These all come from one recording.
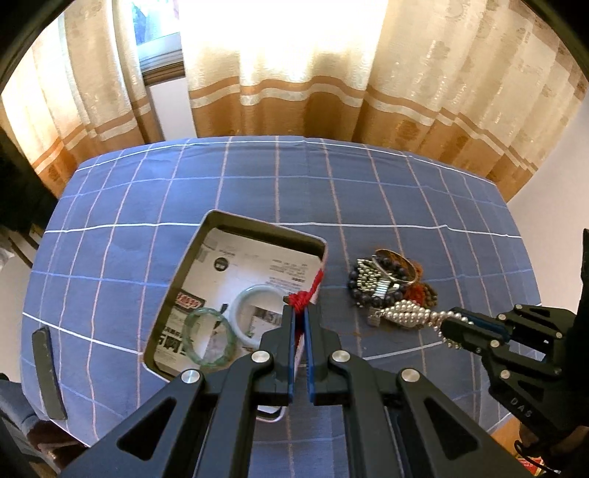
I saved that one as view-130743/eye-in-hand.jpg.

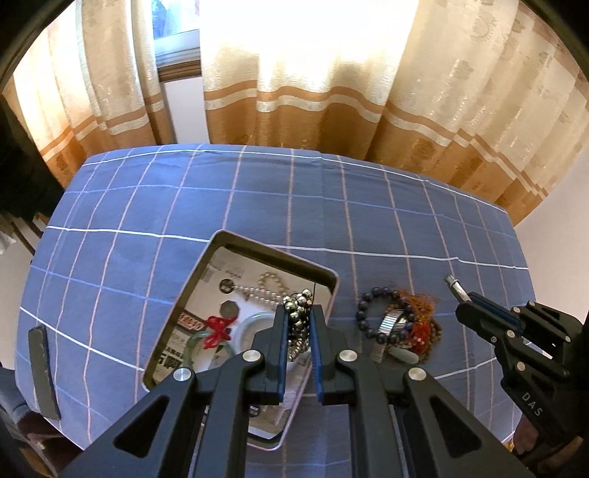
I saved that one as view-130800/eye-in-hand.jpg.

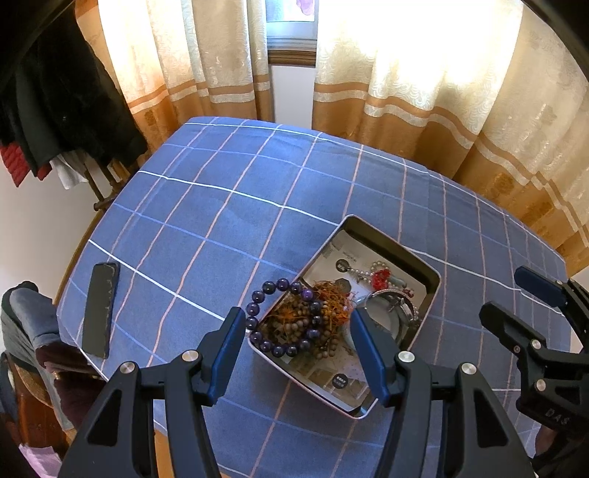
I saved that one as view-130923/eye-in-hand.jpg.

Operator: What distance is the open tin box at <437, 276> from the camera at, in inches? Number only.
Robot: 9.6
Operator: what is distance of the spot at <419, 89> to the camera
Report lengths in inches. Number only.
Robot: 17.4
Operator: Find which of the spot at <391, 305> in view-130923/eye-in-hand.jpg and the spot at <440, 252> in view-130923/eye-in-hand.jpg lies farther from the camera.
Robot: spot at <440, 252> in view-130923/eye-in-hand.jpg
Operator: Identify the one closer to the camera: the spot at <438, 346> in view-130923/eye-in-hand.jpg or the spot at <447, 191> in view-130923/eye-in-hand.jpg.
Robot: spot at <438, 346> in view-130923/eye-in-hand.jpg
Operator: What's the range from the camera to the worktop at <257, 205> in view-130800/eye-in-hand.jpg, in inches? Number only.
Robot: 12.7
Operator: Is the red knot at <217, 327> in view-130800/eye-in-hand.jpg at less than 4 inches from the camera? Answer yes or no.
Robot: no
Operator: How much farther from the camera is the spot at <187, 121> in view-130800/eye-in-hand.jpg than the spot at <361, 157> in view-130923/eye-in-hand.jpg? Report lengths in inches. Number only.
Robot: 11.6
